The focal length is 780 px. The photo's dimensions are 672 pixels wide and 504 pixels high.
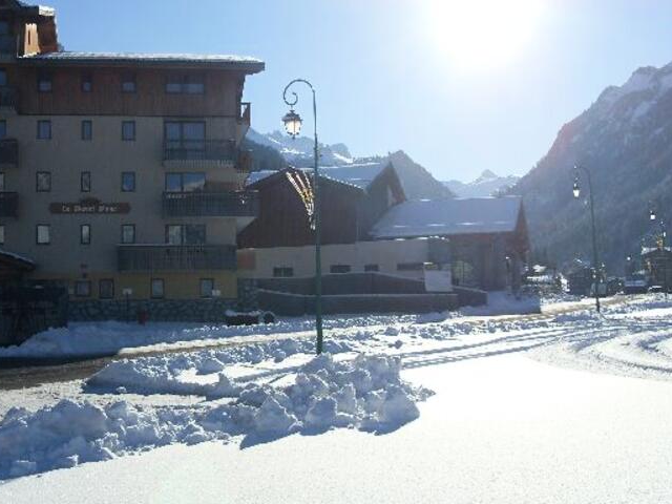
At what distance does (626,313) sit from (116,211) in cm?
2887

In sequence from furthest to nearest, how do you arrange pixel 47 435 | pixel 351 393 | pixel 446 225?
pixel 446 225, pixel 351 393, pixel 47 435

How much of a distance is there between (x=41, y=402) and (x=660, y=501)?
36.6ft

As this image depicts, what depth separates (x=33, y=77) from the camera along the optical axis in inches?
1615

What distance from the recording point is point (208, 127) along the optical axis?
139ft

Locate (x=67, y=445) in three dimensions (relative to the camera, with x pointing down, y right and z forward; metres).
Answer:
(2.23, -3.09, 8.90)

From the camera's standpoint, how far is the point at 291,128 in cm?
2122

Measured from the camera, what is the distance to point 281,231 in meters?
55.6

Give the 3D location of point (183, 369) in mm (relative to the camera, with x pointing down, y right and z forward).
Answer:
(2757, -3599, 18263)

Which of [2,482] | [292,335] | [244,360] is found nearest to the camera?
[2,482]

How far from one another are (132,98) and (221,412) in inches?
1329

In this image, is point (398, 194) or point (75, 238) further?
point (398, 194)

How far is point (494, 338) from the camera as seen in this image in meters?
26.9

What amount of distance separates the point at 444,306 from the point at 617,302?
21.4 meters

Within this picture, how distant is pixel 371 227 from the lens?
63.1m

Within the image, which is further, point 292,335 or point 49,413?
point 292,335

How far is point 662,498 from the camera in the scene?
6789mm

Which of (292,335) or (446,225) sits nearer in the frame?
(292,335)

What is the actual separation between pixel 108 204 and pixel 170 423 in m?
32.7

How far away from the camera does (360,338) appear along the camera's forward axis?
2688 cm

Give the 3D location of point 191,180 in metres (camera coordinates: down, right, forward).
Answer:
(-3.91, -7.85, 42.17)

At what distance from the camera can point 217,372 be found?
17.8 metres

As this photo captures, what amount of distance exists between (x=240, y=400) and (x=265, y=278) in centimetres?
3462
